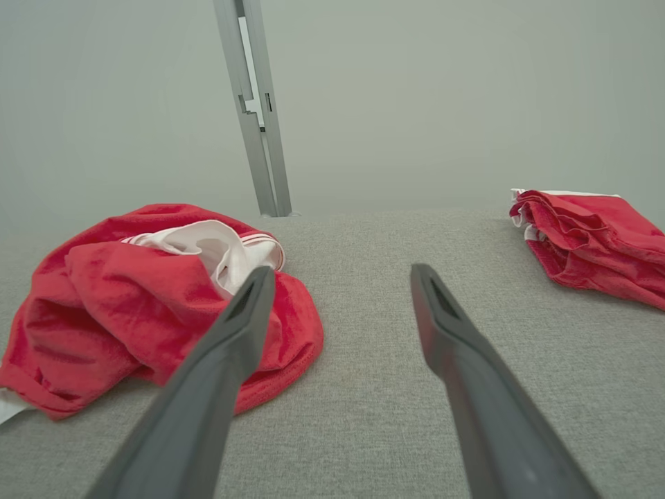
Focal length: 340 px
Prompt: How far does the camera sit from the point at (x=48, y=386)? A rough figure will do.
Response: 0.22 m.

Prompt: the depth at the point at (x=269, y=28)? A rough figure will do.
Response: 0.62 m.

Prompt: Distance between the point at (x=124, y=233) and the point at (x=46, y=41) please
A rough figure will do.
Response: 0.68 m.

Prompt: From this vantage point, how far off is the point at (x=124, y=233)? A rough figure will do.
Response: 0.27 m.

